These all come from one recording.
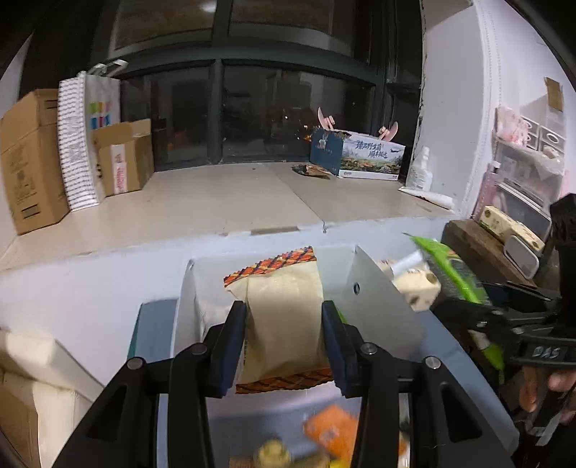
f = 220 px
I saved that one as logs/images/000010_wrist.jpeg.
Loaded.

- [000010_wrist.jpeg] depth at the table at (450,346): 31.5 cm
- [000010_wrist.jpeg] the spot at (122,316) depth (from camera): 36.8 cm
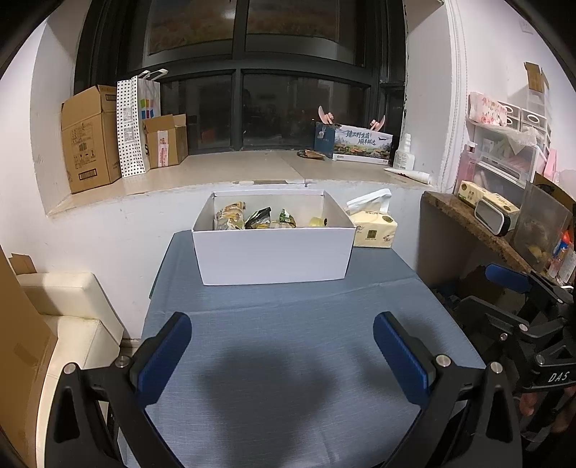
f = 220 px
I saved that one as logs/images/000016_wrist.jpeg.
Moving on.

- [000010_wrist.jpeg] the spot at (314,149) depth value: 82.0 cm
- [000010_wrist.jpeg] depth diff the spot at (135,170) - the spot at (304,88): -22.3 cm
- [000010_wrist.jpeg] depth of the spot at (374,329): 33.0 cm
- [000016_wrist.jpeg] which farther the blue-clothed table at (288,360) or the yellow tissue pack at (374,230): The yellow tissue pack
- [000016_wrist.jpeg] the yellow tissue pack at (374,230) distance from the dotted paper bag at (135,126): 86.9 cm
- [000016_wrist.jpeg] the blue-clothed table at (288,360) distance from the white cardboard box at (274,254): 17.9 cm
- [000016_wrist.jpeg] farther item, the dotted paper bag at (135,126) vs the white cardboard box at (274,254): The dotted paper bag
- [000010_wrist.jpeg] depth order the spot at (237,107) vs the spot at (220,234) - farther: The spot at (237,107)
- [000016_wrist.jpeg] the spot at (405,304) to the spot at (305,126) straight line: 96.5 cm
